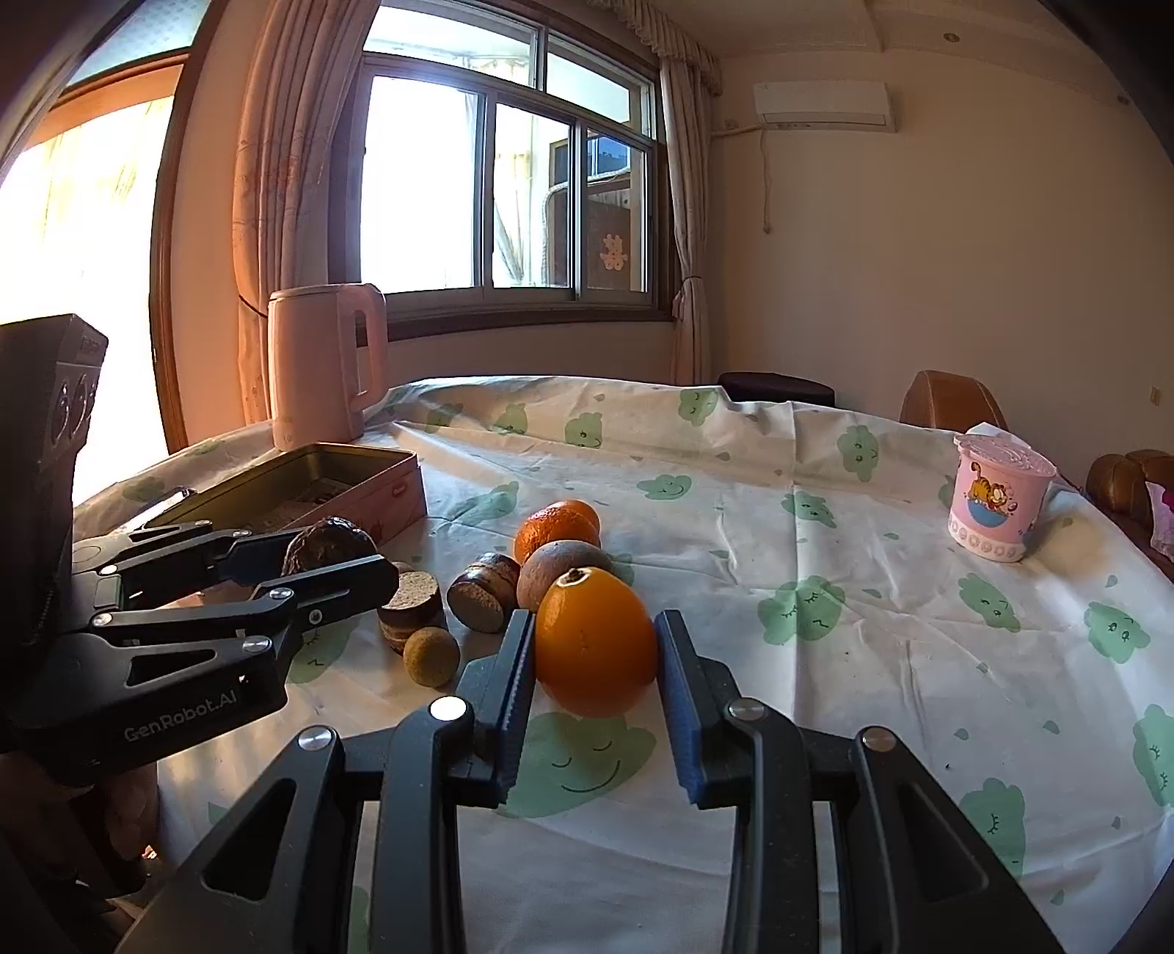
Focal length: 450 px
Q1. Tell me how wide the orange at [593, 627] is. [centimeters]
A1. 3.0 centimeters

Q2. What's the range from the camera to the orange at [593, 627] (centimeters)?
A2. 10.2 centimeters

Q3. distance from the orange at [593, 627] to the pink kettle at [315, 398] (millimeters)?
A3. 545 millimeters

